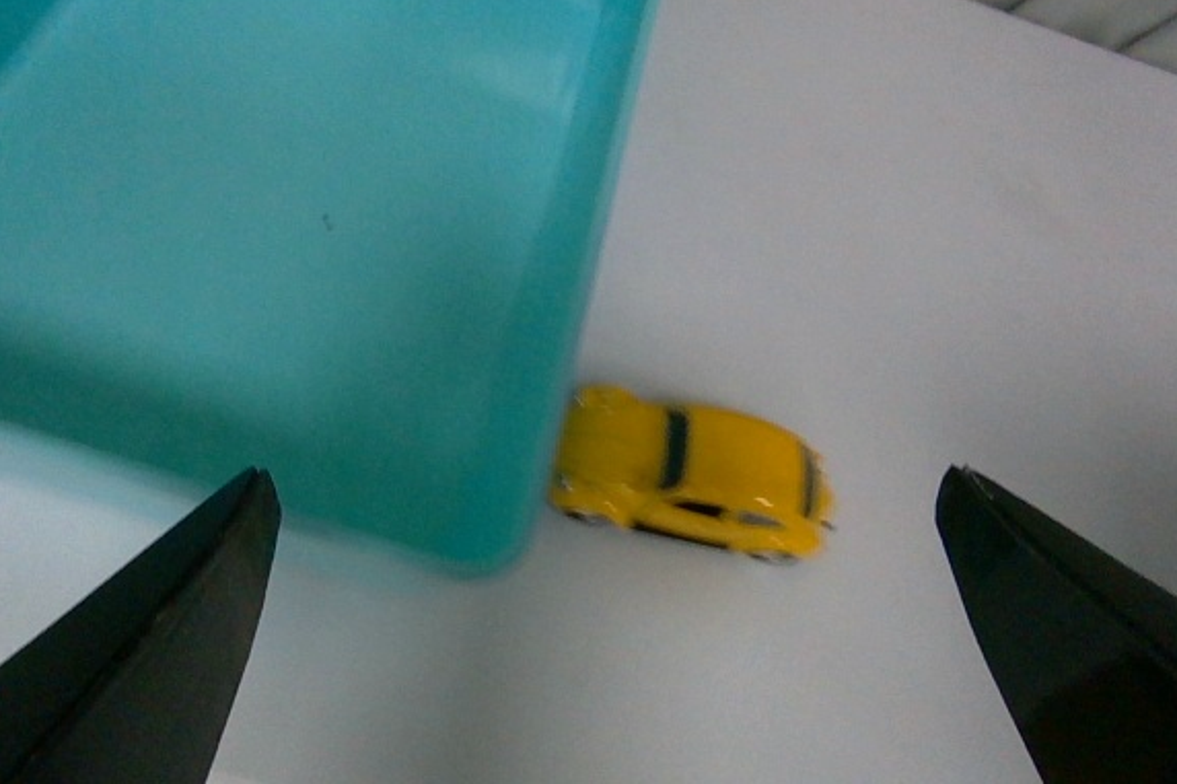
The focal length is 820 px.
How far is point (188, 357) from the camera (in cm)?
29.2
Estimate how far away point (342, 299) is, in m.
0.321
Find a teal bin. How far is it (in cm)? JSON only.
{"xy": [250, 85], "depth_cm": 36.4}
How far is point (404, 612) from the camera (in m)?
0.270
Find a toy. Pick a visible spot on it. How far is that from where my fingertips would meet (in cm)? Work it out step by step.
Where the fingertips would meet: at (593, 475), depth ≈ 10.2 cm
Toy: at (694, 474), depth ≈ 27.7 cm
Forward = object depth - fingertip depth = 27.7 - 10.2 = 17.5 cm
Right of the fingertips ≈ 4.9 cm
Down from the fingertips ≈ 3.7 cm
Straight-line distance = sqrt(forward^2 + right^2 + down^2) = sqrt(17.5^2 + 4.9^2 + 3.7^2) = 18.5 cm
